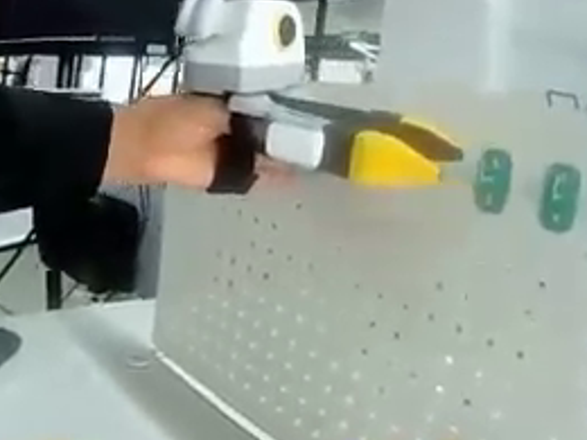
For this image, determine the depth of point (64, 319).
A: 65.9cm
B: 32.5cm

A

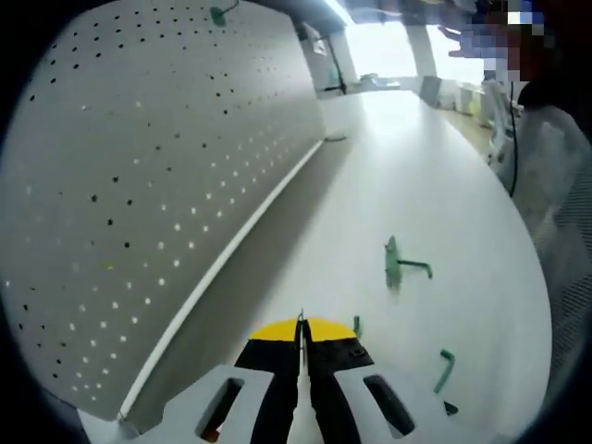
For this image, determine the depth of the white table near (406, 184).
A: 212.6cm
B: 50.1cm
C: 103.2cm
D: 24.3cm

D

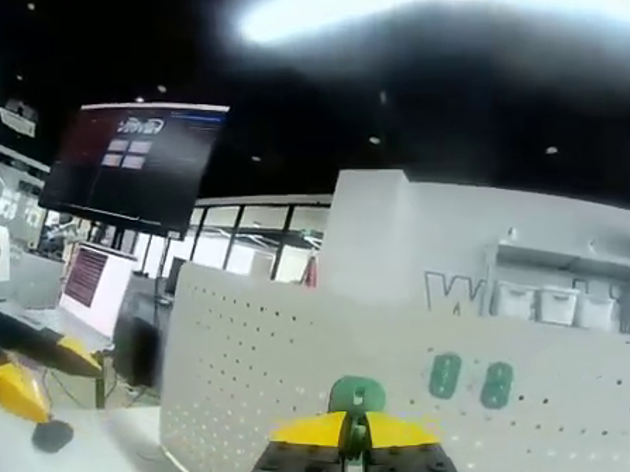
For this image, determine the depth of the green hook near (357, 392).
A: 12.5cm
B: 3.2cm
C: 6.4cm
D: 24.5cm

A

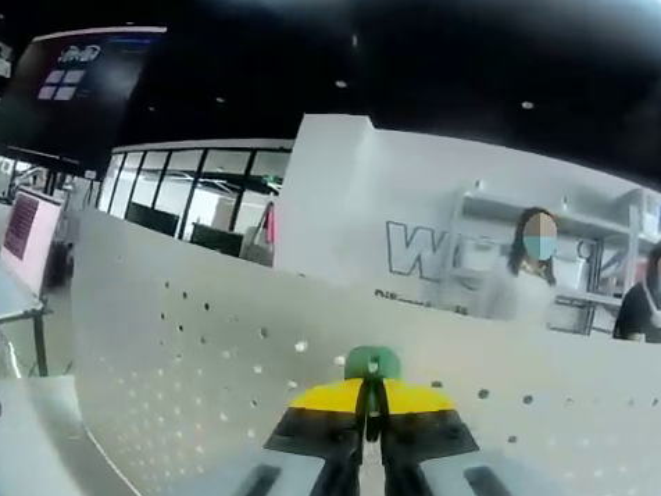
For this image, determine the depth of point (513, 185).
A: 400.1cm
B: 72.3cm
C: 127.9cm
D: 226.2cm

D

